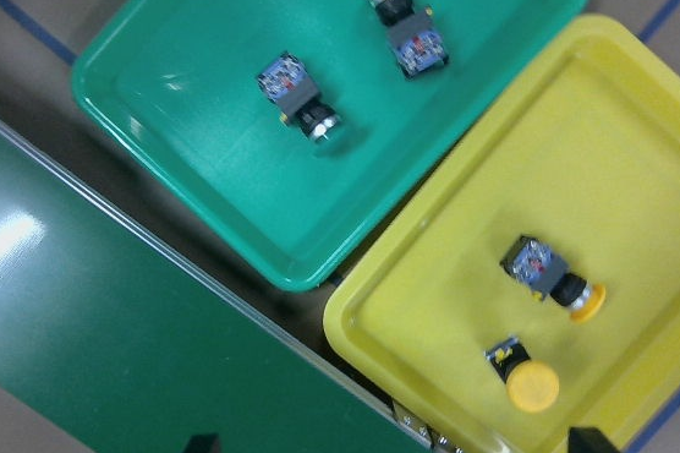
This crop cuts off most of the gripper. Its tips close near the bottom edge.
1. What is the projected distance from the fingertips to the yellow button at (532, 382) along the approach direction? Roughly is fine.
24 centimeters
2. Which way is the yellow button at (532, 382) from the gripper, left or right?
right
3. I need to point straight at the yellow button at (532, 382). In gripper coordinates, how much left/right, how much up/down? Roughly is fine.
right: 12 centimeters / down: 7 centimeters
